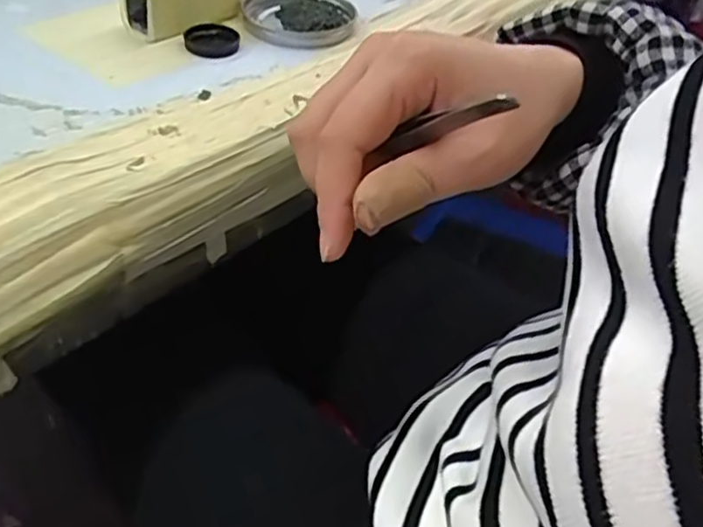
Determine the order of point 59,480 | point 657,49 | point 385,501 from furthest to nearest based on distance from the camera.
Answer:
point 59,480
point 385,501
point 657,49

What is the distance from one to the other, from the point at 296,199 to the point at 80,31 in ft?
0.61

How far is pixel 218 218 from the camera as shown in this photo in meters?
0.37

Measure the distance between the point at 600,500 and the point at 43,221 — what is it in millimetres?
243

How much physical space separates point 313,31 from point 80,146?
19.3cm

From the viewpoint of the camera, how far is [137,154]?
0.35m

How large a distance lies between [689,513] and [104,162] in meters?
0.29

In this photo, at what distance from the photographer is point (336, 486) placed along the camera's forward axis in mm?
418

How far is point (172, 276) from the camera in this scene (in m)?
0.38

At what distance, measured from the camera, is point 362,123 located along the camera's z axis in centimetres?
25.2

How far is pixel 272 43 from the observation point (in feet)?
1.52

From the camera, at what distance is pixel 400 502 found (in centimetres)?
33.5

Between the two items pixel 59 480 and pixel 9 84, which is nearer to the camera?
pixel 9 84

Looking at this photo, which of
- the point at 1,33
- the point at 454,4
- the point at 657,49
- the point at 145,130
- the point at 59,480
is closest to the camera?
the point at 657,49

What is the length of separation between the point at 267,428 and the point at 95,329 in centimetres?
13.0

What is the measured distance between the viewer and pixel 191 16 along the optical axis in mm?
460

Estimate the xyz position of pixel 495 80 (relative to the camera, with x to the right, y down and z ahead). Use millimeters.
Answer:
(53, -69, 270)

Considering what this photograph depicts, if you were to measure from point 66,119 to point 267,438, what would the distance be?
22.0 centimetres

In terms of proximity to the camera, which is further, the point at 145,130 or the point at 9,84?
the point at 9,84

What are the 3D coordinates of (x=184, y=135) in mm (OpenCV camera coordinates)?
(-91, -69, 371)

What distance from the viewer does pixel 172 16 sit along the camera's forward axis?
0.45 meters

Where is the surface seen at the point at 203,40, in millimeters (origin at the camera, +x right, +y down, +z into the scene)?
(-97, -146, 452)

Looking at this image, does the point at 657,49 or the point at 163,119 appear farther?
the point at 163,119
